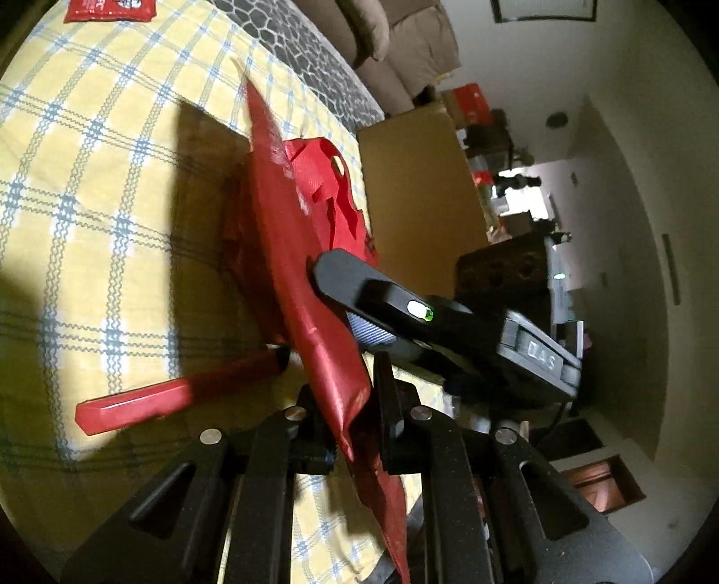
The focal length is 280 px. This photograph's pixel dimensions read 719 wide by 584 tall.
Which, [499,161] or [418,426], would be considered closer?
[418,426]

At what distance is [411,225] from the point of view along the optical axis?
0.318 meters

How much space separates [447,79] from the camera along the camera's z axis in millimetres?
1742

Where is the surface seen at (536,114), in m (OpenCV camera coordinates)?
(1.890, -1.852, 2.035)

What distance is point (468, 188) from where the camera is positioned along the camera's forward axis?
28.8 cm

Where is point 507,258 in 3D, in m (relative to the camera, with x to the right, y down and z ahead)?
(0.103, -0.021, 0.171)

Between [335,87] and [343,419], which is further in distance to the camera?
[335,87]

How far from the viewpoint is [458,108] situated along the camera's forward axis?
1810 mm

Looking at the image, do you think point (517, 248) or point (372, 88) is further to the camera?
point (372, 88)

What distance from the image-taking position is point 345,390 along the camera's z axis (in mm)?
79

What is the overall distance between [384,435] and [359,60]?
3.732 feet

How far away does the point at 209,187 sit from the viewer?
0.419ft

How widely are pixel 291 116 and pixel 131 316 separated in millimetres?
216

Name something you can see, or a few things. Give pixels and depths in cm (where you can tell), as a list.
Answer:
- cardboard box (414, 202): 32.0 cm
- flat red packet (287, 251)
- yellow checked cloth (90, 189)
- red tube (179, 395): 8.9 cm
- small red sachet (107, 9)

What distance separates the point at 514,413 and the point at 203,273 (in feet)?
0.602

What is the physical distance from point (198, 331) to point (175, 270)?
0.096 ft

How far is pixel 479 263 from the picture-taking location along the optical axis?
19.3 centimetres

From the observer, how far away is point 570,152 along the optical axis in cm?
255.8
